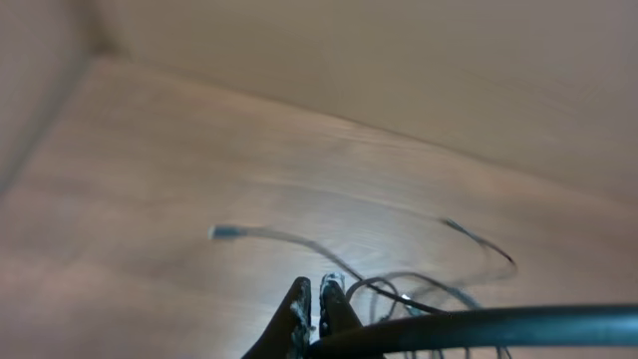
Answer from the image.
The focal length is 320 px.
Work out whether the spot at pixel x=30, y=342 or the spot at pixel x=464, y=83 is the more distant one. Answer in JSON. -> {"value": "spot at pixel x=464, y=83"}
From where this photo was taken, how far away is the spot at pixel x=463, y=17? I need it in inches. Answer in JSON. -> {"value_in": 17.0}
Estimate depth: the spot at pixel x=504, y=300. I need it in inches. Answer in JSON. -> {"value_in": 22.9}
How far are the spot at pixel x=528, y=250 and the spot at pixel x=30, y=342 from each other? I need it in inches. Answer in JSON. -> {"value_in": 32.3}
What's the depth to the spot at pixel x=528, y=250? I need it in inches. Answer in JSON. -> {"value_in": 25.1}
